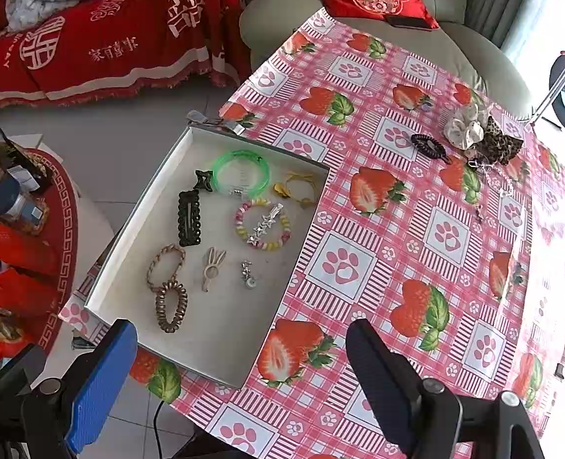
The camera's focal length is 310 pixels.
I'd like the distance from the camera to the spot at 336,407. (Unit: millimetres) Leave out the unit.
310
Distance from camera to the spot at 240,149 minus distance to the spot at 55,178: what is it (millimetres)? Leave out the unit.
-210
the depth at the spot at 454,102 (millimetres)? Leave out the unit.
524
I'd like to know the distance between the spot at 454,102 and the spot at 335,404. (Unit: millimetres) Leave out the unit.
592
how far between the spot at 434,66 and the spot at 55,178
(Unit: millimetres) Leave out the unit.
977
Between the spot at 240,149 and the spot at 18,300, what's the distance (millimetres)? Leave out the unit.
483
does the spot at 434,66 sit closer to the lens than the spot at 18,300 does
No
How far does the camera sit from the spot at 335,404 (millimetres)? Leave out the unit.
311
